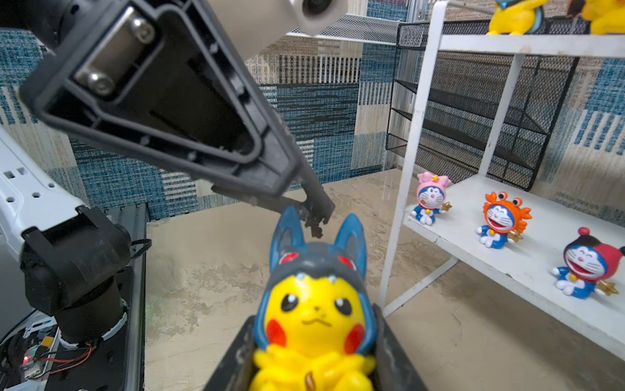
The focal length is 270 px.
**Question:** Could you estimate how far the surface at column 181, row 320 is from the camera, in cm?
**Answer:** 37.8

**Question:** the camera and the blue-hooded yellow figurine @ column 314, row 318 less than 3 cm apart?
**Answer:** No.

**Question:** Does the surface at column 280, row 333 or the surface at column 330, row 48 sit farther from the camera?
**Answer:** surface at column 330, row 48

**Question:** Which has the larger depth value, the surface at column 116, row 358 or the surface at column 257, row 28?
**Answer:** surface at column 116, row 358

**Question:** Please report the distance between the lens and the surface at column 580, row 74. Use cm.
**Answer:** 48.3

